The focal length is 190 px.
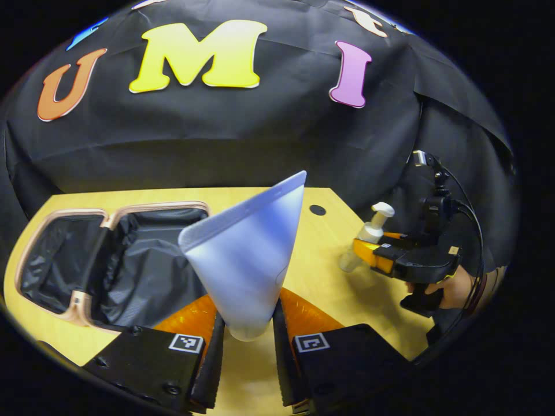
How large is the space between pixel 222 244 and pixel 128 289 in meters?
0.321

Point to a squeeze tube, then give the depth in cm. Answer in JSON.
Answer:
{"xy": [245, 259], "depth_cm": 6.9}

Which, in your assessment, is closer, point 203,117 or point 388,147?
point 203,117

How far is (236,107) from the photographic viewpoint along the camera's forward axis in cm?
39.1

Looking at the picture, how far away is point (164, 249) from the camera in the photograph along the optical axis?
1.008 feet

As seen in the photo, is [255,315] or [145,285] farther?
[145,285]

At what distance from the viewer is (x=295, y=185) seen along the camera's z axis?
0.079 m

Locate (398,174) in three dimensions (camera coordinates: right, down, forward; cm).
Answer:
(54.6, -16.6, 68.1)

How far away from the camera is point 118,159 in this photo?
353 mm

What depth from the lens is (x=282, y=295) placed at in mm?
122

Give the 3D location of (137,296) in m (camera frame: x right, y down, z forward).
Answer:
(-0.232, 0.175, 0.209)

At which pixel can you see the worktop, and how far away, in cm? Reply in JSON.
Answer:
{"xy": [324, 271], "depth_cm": 35.7}

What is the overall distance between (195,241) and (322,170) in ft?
1.925

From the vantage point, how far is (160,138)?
372 mm

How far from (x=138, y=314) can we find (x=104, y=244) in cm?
16.0

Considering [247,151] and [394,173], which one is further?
[394,173]

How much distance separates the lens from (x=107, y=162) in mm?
339

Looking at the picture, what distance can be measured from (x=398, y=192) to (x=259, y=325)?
806 millimetres

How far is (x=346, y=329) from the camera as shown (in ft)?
0.219
